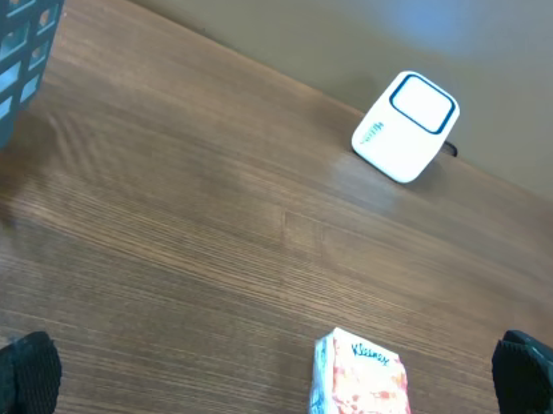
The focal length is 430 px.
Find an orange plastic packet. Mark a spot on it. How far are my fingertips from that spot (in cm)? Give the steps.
Where the fingertips would meet: pixel (276, 355), depth ≈ 9.5 cm
Orange plastic packet: pixel (357, 396), depth ≈ 23.8 cm
Ahead = object depth - fingertip depth = 23.8 - 9.5 = 14.3 cm
Right of the fingertips ≈ 4.4 cm
Down from the fingertips ≈ 7.4 cm
Distance = √(ahead² + right² + down²) = √(14.3² + 4.4² + 7.4²) = 16.7 cm
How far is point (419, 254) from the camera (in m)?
0.42
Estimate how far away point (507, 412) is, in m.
0.09
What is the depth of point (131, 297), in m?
0.25
